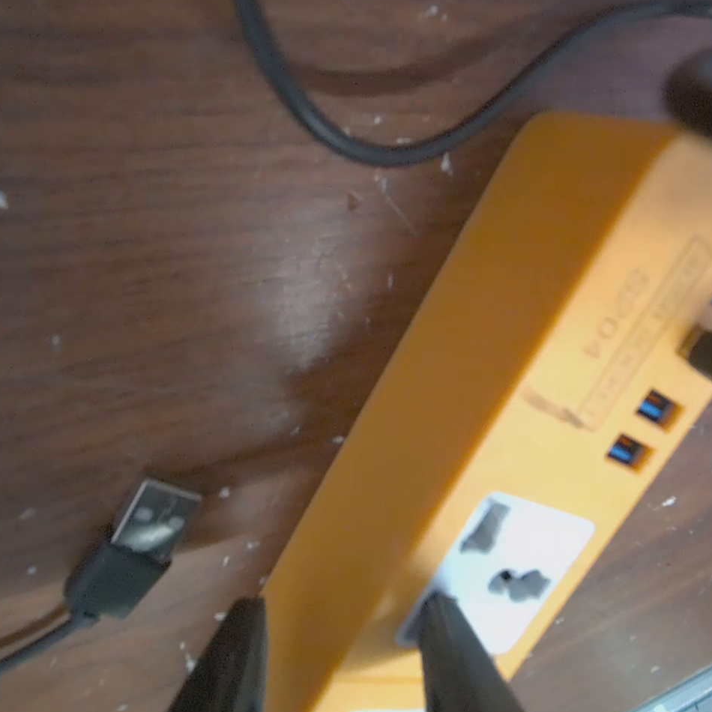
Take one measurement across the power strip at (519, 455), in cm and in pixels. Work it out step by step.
Physical size ≈ 5.8 cm
Opposite edges: (380, 377), (627, 517)
Apparent size = √((627 - 380)² + (517 - 377)²) = 284 px
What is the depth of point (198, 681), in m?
0.07
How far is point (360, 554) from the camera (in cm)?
10.0
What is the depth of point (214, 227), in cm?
8.8
